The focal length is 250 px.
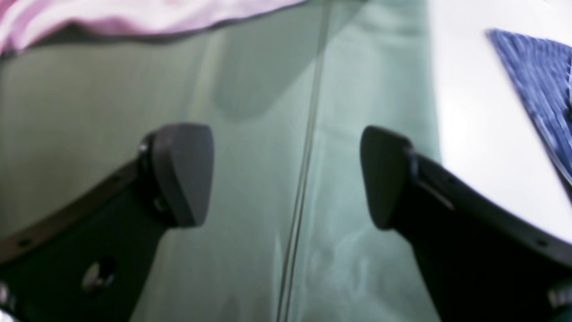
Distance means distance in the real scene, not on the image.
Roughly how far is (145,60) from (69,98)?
0.083 m

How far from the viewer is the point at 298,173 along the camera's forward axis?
266 millimetres

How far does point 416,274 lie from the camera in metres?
0.257

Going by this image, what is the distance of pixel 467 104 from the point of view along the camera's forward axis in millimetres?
344

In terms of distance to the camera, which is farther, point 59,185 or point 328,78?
point 328,78

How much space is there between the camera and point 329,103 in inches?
11.78

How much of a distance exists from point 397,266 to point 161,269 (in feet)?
0.756

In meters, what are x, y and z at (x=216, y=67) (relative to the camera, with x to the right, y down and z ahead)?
(-0.082, -0.109, 0.284)

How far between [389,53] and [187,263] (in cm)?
35.9

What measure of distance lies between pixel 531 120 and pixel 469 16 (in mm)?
197

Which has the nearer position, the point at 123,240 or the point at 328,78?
the point at 123,240

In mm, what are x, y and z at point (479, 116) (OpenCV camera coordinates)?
(272, -63, 342)

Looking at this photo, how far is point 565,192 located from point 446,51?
261 mm

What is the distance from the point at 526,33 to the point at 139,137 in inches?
25.16

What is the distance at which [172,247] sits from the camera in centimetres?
22.2

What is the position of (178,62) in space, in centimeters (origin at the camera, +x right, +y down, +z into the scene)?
(-12.2, -11.2, 27.8)

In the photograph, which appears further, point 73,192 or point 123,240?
point 73,192

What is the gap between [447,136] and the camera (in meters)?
0.318

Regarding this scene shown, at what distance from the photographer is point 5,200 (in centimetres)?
20.7

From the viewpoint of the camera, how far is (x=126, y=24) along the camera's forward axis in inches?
10.89

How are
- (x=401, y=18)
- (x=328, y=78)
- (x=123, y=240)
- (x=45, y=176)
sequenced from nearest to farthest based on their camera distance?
(x=123, y=240), (x=45, y=176), (x=328, y=78), (x=401, y=18)

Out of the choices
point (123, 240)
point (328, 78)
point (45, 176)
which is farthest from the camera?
point (328, 78)

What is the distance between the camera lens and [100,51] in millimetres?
263
